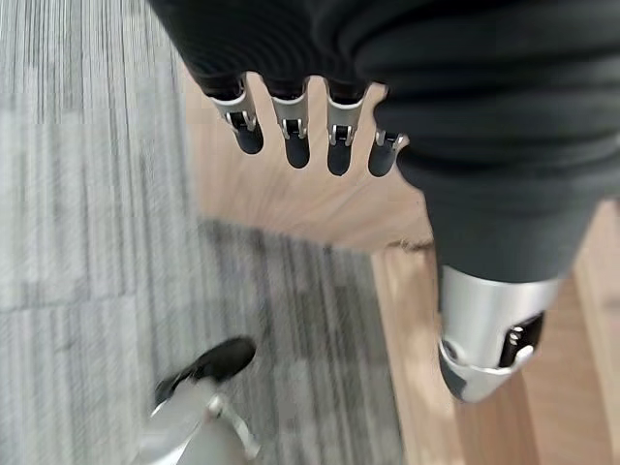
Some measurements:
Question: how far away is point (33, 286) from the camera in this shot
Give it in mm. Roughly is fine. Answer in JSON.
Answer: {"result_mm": 508}

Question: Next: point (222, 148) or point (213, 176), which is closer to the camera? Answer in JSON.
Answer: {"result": "point (222, 148)"}

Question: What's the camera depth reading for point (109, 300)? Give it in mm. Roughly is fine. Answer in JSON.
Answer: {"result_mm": 543}

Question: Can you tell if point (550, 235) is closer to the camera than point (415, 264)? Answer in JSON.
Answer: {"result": true}

